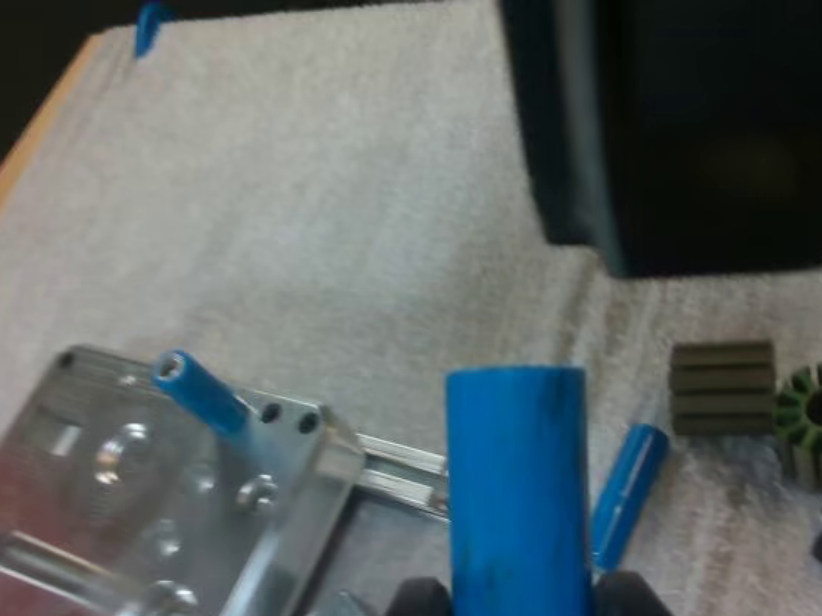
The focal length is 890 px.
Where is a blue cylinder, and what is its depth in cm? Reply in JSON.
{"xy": [516, 419], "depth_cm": 9.2}
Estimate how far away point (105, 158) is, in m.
0.662
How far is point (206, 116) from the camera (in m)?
0.644
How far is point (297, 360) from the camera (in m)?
0.495
